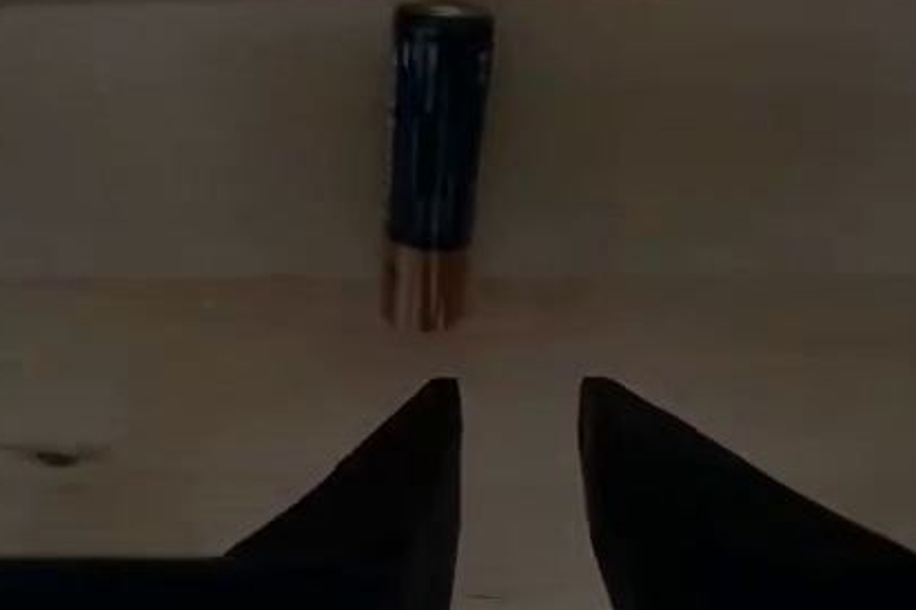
Prompt: If I'm looking through this camera, how far away is the battery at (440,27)? Report lengths in inches.
Response: ~3.8 inches.

Prompt: For alignment with the battery, would you move the gripper left or right?
Response: Left.

